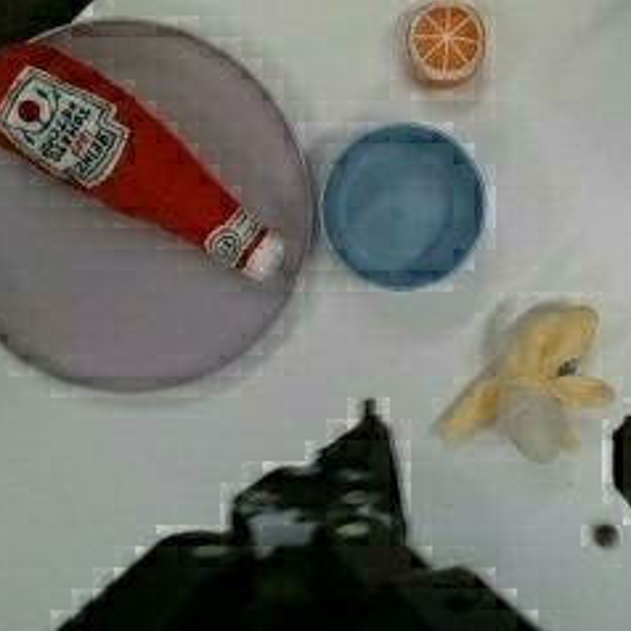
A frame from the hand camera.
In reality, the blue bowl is 105mm wide.
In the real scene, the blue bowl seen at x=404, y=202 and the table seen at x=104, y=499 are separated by 290mm, point to point.
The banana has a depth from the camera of 551mm.
